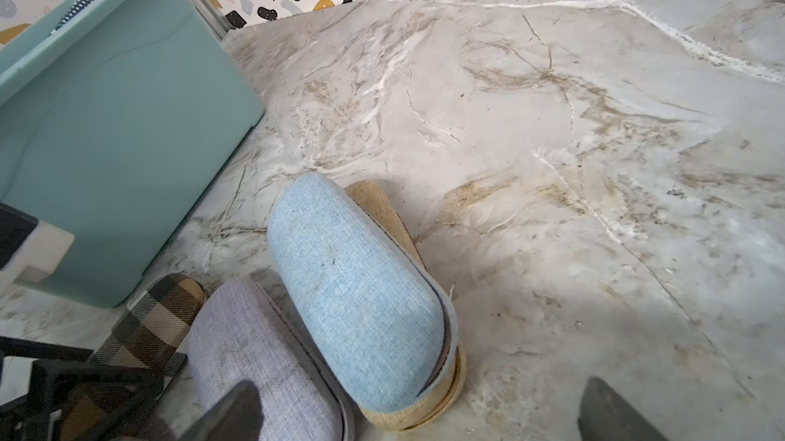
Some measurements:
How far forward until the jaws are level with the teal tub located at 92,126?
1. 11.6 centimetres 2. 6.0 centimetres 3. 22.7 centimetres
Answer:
3. 22.7 centimetres
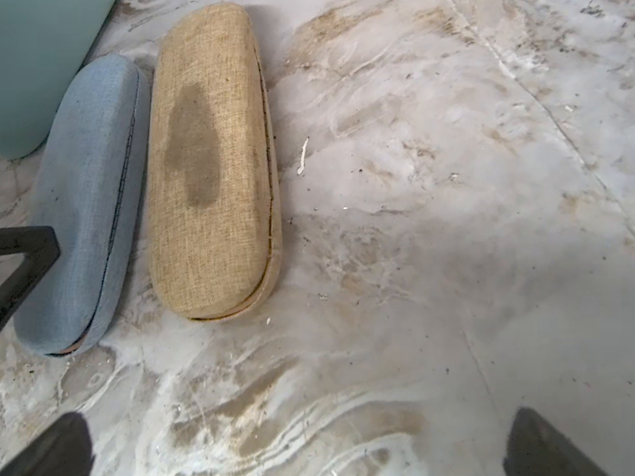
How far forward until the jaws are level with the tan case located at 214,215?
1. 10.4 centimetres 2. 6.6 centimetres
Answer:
1. 10.4 centimetres
